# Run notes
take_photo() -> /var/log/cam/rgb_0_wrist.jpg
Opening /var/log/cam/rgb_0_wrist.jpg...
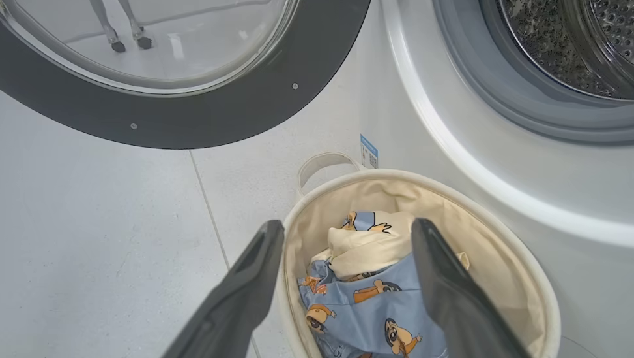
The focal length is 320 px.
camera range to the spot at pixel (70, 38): 349 millimeters.
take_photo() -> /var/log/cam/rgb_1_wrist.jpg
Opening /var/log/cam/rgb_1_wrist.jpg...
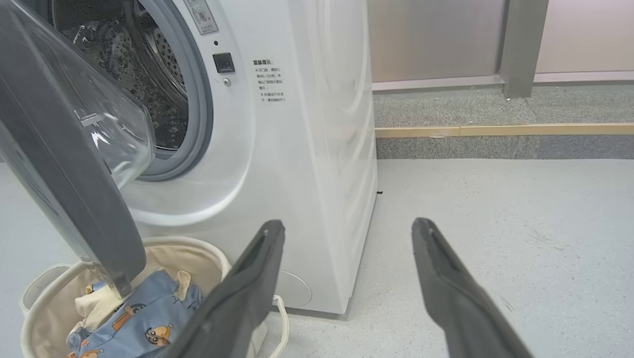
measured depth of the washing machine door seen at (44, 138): 231 millimeters.
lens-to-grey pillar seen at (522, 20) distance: 986 millimeters.
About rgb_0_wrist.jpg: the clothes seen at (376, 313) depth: 292 millimeters.
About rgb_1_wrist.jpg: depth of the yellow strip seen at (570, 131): 893 millimeters.
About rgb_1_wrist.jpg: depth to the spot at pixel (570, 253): 646 millimeters.
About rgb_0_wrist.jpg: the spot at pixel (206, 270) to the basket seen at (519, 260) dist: 514 millimeters.
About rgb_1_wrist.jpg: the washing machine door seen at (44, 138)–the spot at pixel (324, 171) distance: 295 millimeters.
